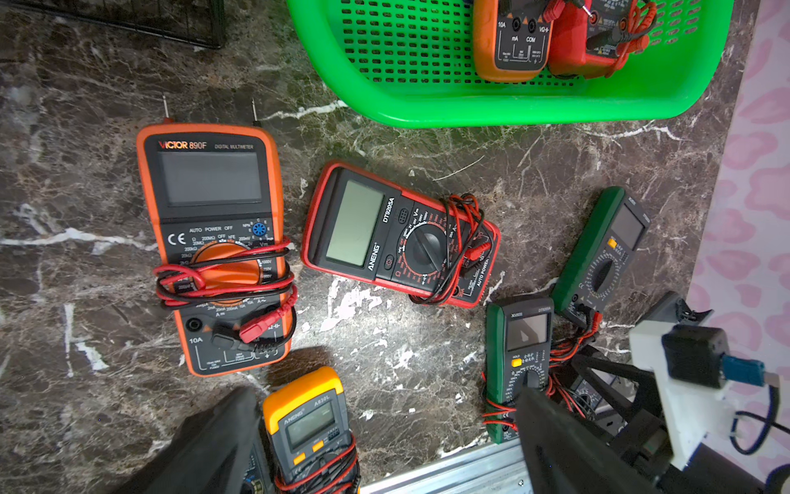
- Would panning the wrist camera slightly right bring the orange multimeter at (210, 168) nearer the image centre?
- No.
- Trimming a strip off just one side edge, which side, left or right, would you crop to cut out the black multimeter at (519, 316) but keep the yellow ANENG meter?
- Right.
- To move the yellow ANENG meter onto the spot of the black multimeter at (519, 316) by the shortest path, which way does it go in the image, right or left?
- Right.
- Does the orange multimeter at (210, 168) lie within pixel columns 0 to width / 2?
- Yes.
